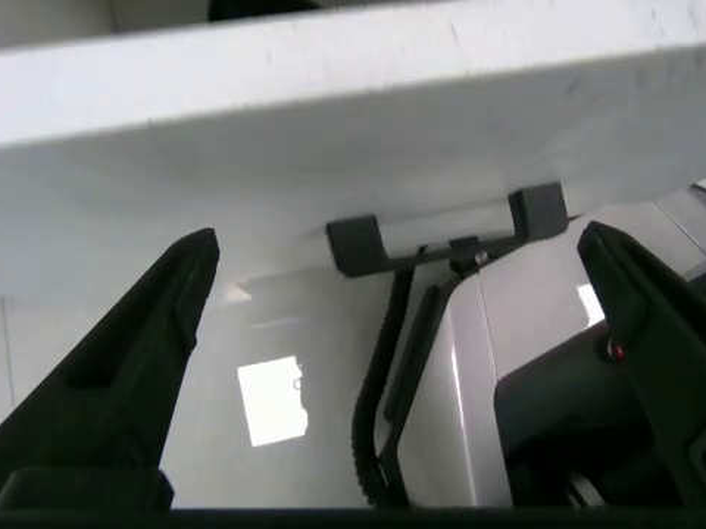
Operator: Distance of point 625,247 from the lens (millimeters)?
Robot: Point 625,247 sits about 111 millimeters away.
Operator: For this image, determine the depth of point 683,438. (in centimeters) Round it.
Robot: Looks like 9 centimeters.
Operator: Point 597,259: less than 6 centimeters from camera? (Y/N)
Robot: N
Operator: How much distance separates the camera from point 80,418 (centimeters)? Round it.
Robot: Depth: 8 centimeters.
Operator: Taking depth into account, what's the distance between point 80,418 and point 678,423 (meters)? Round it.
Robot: roughly 0.10 meters
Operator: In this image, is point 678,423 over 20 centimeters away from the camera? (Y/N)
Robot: N
